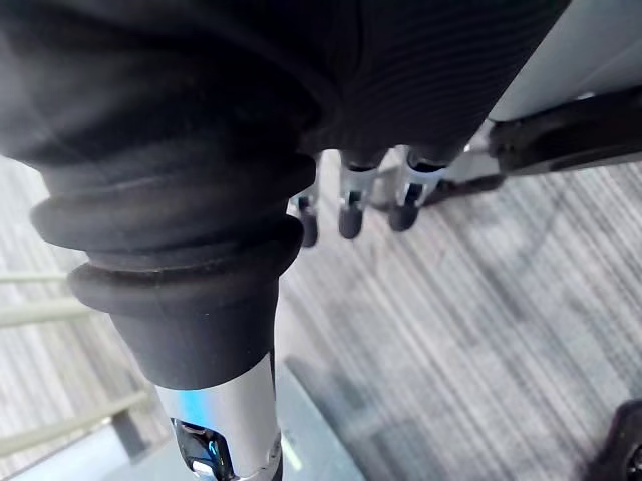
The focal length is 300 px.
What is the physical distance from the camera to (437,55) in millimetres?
64

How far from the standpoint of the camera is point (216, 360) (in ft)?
0.220

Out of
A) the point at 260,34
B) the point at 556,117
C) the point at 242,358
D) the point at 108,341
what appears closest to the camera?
the point at 260,34

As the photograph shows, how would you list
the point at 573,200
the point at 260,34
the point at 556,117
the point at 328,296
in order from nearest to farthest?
the point at 260,34
the point at 556,117
the point at 573,200
the point at 328,296

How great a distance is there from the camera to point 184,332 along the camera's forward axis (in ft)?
0.201

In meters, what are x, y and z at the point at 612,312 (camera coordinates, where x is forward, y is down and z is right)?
(0.436, 0.086, 0.437)

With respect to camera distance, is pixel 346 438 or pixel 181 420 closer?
pixel 181 420

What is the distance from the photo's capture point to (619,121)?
180 millimetres

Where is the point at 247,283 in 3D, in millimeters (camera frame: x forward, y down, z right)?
(60, 6, -13)

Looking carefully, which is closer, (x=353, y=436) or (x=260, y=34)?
(x=260, y=34)

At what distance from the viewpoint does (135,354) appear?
6.8 cm

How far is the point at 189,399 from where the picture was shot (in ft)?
0.232

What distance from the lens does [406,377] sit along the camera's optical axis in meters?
0.548

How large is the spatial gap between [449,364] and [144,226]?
573mm

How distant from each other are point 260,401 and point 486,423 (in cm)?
58.5

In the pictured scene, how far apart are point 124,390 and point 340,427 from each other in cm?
60.5

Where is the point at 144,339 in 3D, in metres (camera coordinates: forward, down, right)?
(0.063, 0.018, -0.035)

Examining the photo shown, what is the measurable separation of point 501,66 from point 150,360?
103 millimetres

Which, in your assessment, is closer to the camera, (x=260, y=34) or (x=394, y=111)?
(x=260, y=34)

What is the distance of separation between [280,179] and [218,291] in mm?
24

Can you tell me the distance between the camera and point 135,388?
80.3cm

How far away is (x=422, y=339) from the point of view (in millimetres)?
531

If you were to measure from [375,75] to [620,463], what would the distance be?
0.695 m
